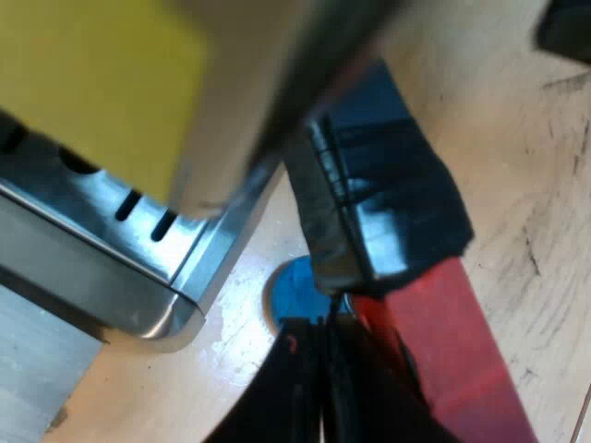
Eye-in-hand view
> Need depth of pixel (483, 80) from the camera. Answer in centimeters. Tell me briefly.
Depth: 37.0 cm.
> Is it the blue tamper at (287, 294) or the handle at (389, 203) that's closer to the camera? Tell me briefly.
Pretty sure it's the handle.
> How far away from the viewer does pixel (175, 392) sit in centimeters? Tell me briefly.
Estimated at 27.4 cm.
